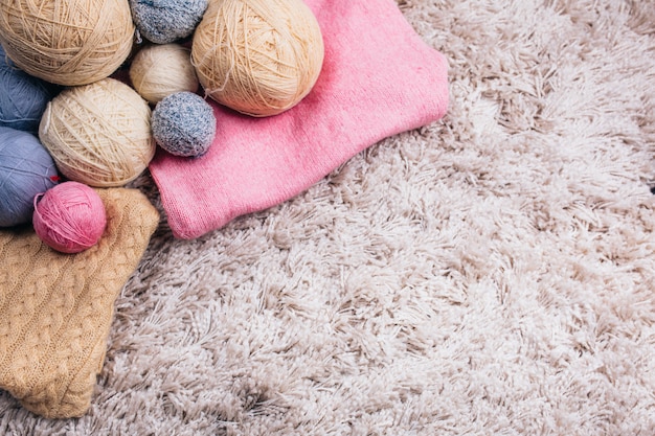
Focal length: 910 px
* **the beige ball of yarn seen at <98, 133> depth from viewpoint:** 0.725 m
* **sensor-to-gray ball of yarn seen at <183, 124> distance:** 0.727 m
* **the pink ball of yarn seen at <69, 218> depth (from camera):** 0.710 m
